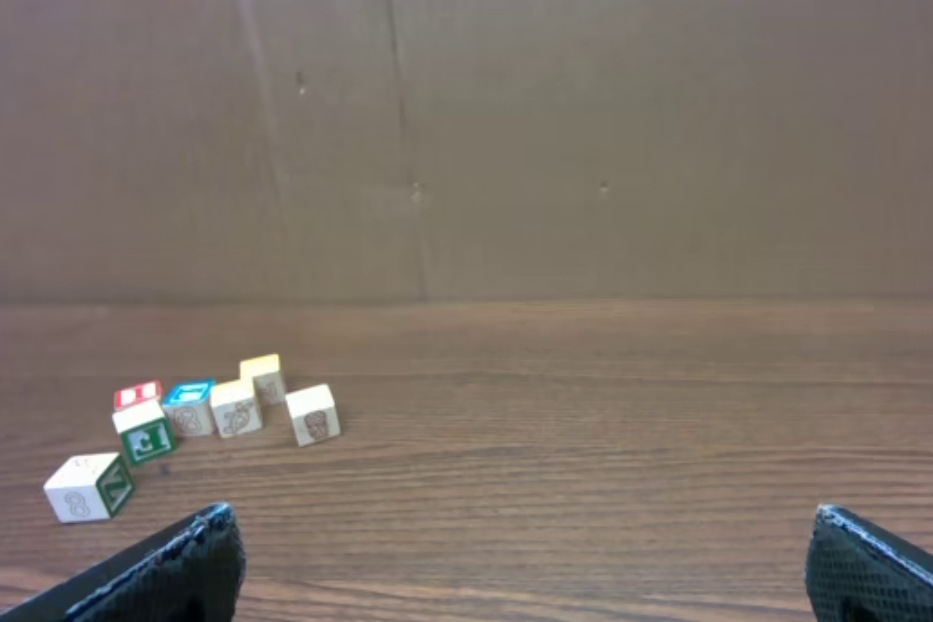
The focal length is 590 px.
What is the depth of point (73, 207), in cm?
66.0
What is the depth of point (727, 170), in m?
0.56
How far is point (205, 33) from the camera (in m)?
0.56
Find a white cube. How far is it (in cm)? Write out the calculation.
Position in the image: (311, 400)
Endpoints: (306, 390), (320, 440)
Span in the image = sqrt((320 - 306)^2 + (440 - 390)^2) = 52 px
True span ≈ 3.8 cm
Depth = focal length * true span / span in the image = 590 * 3.8 / 52 = 43.1 cm
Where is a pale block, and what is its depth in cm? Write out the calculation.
Position in the image: (234, 395)
Endpoints: (229, 381), (241, 432)
Span in the image = sqrt((241 - 229)^2 + (432 - 381)^2) = 52 px
True span ≈ 4.0 cm
Depth = focal length * true span / span in the image = 590 * 4.0 / 52 = 45.4 cm
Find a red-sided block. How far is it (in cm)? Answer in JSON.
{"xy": [131, 396], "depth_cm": 44.1}
